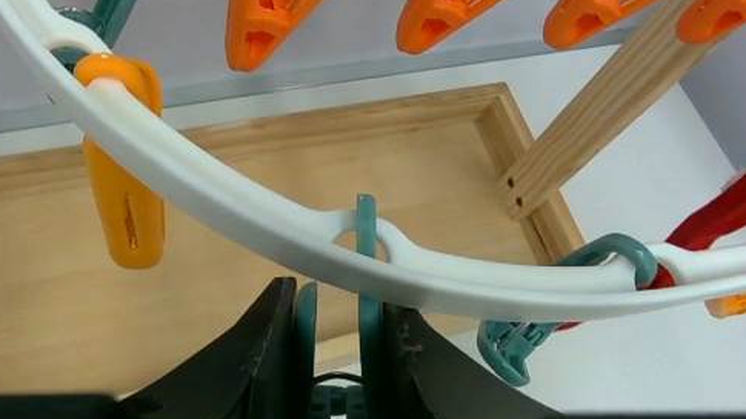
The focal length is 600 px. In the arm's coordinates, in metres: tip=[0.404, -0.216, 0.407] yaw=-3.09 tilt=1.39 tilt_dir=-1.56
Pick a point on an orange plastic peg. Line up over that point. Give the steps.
Orange plastic peg: at (443, 0)
Where the gripper would land: (334, 294)
Gap right in the picture ≈ 0.033 m
Gap up in the picture ≈ 0.098 m
Picture right, in the arm's axes = (cos(yaw), sin(yaw)) = (cos(-3.09), sin(-3.09)) = (-0.999, -0.052)
Picture up, in the arm's axes = (-sin(yaw), cos(yaw)) = (0.052, -0.999)
Move = gap right × picture right + gap up × picture up = 0.033 × (-0.999, -0.052) + 0.098 × (0.052, -0.999) = (-0.028, -0.100) m
Goal = tip + move = (0.404, -0.216) + (-0.028, -0.100) = (0.376, -0.316) m
Distance to move = √((-0.028)² + (-0.100)²) = 0.104 m
Lined up to begin with (within 0.02 m)? 0.104 ≥ 0.02, so no
